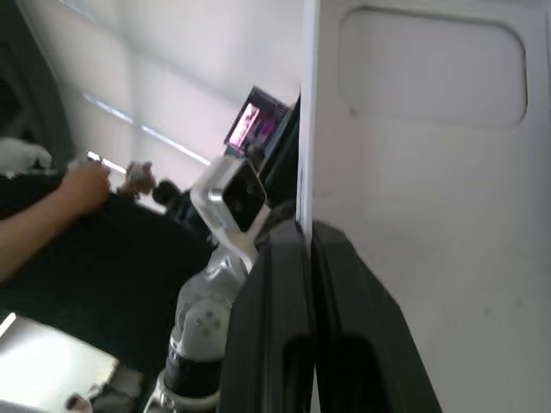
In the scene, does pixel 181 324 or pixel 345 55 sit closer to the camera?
pixel 345 55

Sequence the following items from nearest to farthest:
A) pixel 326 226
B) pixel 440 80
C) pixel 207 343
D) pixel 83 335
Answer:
pixel 326 226 → pixel 440 80 → pixel 207 343 → pixel 83 335

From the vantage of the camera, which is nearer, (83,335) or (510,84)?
(510,84)

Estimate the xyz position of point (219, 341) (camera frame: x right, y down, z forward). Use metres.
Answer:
(-0.042, 0.112, 0.281)

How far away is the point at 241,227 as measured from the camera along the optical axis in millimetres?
268

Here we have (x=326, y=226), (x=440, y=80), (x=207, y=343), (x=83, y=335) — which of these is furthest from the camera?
(x=83, y=335)

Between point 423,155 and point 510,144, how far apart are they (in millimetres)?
35

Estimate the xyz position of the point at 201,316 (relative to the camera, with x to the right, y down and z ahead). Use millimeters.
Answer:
(-56, 90, 277)

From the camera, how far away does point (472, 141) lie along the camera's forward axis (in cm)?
12.1

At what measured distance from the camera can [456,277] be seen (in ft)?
0.362

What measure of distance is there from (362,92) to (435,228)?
0.053 m

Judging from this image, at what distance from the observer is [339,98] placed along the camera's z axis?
116 millimetres

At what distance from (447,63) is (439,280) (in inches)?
3.11

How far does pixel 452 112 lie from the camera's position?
0.404 ft

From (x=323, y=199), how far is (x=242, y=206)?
6.31 inches

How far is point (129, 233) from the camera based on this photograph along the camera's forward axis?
88.9 centimetres

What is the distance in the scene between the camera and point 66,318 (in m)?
0.842

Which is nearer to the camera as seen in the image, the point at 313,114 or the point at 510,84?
the point at 313,114

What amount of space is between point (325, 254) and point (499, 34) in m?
0.120

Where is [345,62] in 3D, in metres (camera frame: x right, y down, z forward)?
(0.026, -0.050, 0.117)

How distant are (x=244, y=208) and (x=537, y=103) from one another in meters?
0.190

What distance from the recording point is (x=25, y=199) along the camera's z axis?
86.9 cm

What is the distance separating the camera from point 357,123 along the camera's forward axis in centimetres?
11.6
